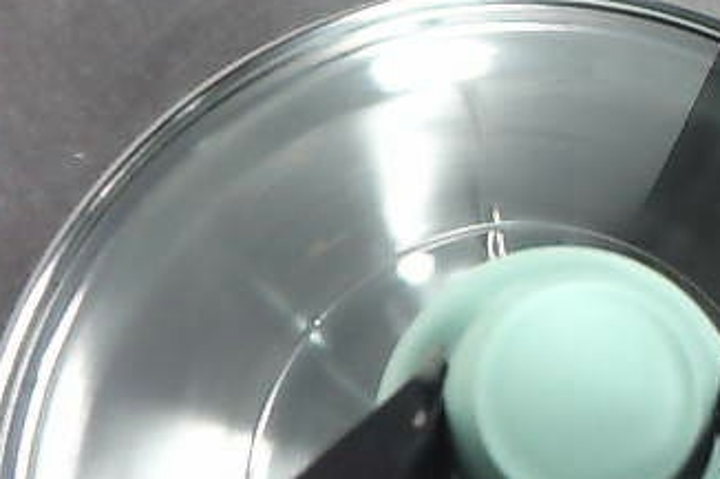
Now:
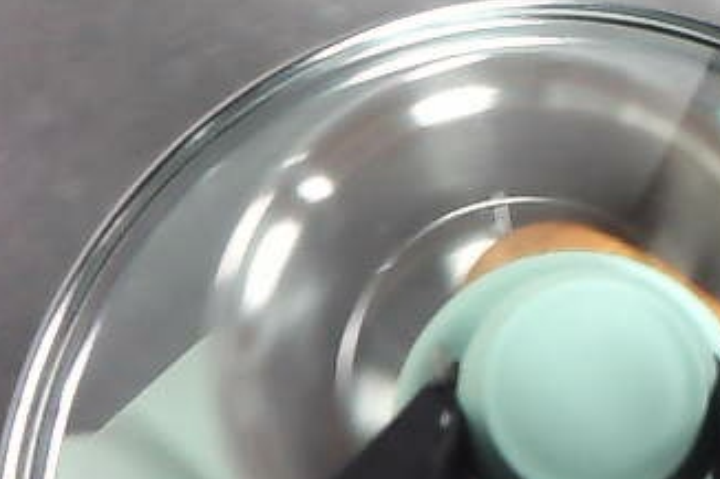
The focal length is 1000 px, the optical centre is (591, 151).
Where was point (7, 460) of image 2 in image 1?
moved
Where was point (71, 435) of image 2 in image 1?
moved
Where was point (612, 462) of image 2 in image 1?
moved
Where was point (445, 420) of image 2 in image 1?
on the gripper
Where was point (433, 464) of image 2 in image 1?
on the gripper
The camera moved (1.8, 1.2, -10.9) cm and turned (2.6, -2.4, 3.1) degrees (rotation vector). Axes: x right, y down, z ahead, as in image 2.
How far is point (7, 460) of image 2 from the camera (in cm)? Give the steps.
Same point in image 1: it moved, so can't triangulate
Depth by eye ≈ 14.5 cm
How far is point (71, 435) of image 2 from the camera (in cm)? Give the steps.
Same point in image 1: it moved, so can't triangulate
Depth by eye ≈ 15.1 cm
